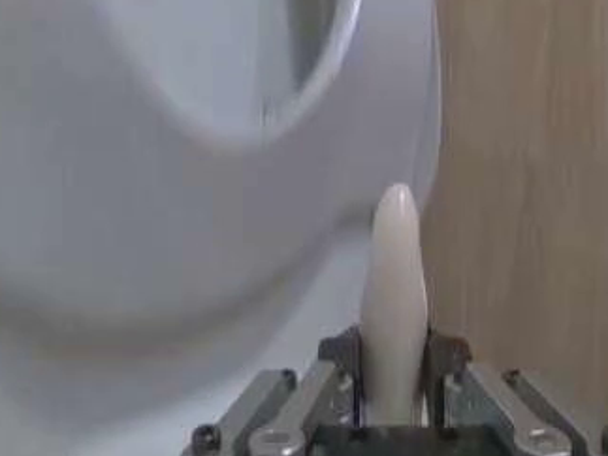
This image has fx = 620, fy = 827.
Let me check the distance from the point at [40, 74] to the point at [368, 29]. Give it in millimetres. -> 196 millimetres
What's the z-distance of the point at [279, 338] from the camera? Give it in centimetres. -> 37 centimetres
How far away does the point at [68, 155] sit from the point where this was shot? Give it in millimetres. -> 231 millimetres
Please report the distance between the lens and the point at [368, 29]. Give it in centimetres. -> 36 centimetres
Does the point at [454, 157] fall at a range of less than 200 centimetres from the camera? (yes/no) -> yes
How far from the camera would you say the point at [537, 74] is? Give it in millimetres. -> 667 millimetres
